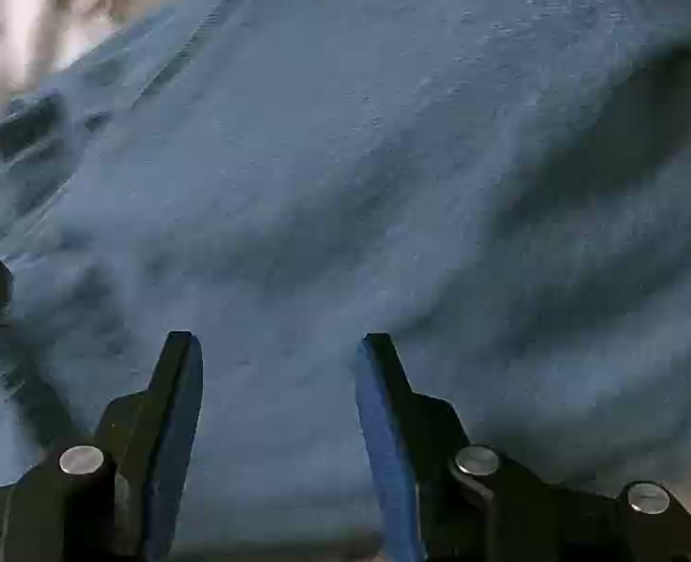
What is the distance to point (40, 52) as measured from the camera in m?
0.267

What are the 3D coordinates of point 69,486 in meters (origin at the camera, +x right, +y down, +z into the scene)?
(-0.035, 0.028, 0.067)

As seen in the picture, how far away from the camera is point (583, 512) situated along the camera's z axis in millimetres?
73

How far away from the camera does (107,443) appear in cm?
7.9

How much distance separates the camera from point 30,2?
26.7 cm

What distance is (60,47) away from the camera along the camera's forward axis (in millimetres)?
260

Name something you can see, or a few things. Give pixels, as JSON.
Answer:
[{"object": "pants", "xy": [422, 125]}]

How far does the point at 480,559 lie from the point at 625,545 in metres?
0.019

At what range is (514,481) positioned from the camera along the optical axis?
7.5 centimetres

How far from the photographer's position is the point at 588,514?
0.240ft

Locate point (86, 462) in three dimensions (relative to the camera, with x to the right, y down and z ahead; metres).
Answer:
(-0.034, 0.026, 0.072)

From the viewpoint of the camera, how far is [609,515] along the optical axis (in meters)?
0.073
